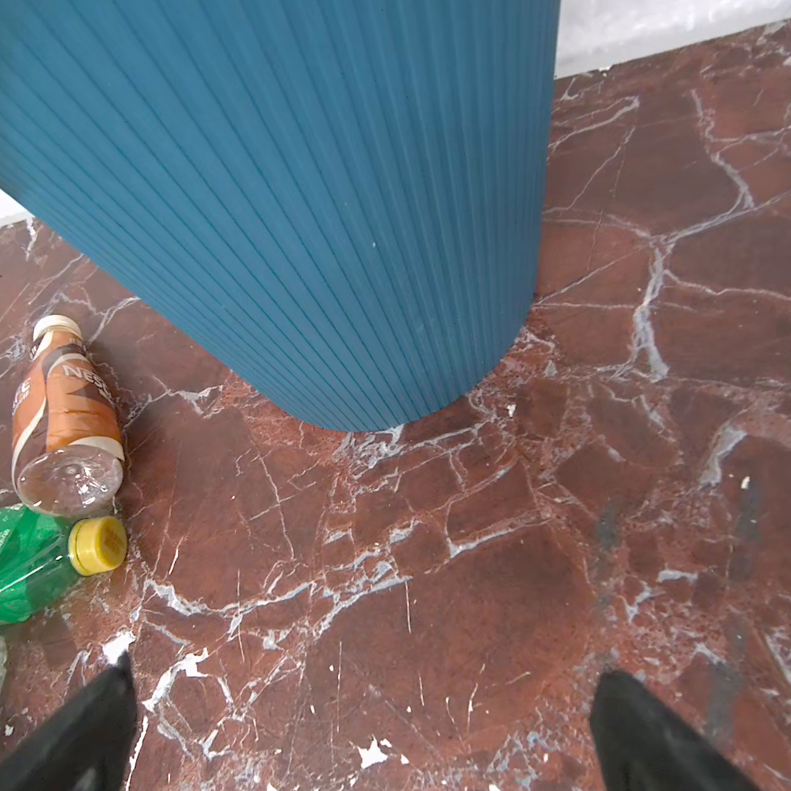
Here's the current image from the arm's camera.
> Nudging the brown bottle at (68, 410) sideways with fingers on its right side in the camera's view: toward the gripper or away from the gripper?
away from the gripper
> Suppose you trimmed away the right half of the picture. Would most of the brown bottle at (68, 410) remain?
yes
